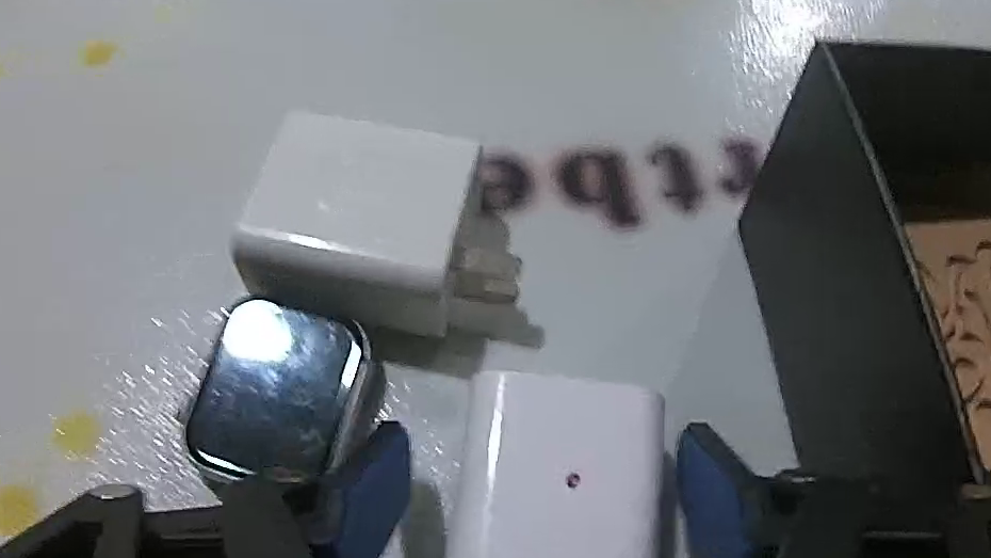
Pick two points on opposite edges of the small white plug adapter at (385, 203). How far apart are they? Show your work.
Physical size: about 4.7 cm
Opposite edges: (363, 322), (400, 129)
Apparent size = sqrt((400 - 363)^2 + (322 - 129)^2) = 197 px
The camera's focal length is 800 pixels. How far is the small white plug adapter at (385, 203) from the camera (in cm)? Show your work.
Distance = focal length * physical size / apparent size = 800 * 4.7 / 197 = 19.1 cm
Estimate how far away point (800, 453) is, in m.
0.176
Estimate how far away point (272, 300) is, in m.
0.177
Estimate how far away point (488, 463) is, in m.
0.149
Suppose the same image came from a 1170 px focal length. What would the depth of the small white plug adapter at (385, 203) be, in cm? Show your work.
Distance = focal length * physical size / apparent size = 1170 * 4.7 / 197 = 27.9 cm
